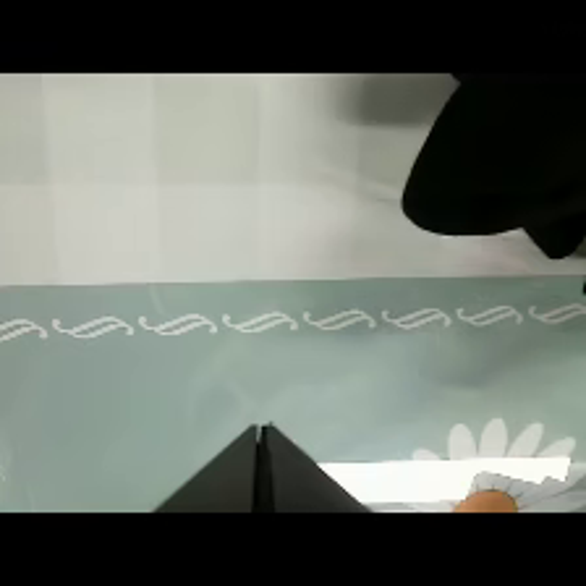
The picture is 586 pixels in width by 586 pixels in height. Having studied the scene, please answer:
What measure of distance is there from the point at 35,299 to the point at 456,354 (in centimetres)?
20.7

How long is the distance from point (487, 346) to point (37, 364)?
0.730 feet

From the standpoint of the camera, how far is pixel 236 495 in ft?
0.456

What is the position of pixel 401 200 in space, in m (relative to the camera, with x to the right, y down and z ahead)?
(0.064, -0.054, 0.259)

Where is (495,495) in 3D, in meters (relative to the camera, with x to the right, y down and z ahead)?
(0.137, 0.097, 0.342)

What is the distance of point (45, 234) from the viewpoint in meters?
0.256

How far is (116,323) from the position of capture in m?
0.275

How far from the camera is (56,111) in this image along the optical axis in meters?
0.239

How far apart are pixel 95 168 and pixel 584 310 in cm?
25.0

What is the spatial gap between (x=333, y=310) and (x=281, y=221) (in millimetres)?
51

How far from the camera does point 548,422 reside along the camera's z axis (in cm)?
33.3

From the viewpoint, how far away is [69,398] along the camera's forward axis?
28.4 cm

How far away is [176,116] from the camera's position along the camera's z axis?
0.808 ft

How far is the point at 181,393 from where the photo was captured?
293 millimetres

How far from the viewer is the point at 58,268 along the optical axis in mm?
262

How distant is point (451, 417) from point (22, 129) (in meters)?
0.250

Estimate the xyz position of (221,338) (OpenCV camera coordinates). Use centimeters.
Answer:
(-1.6, 0.6, 28.5)
